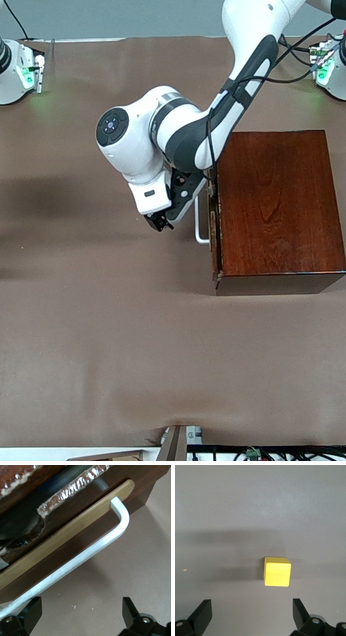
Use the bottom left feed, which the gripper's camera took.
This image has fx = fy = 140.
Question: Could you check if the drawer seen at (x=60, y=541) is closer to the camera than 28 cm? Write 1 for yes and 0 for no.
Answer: 1

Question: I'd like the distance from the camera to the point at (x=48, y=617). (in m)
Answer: 0.276

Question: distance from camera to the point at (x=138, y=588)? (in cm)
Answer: 25.3

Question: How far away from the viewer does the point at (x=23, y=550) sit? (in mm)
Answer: 127

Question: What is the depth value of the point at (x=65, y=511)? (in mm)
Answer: 118

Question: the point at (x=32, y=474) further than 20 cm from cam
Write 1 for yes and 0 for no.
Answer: 0

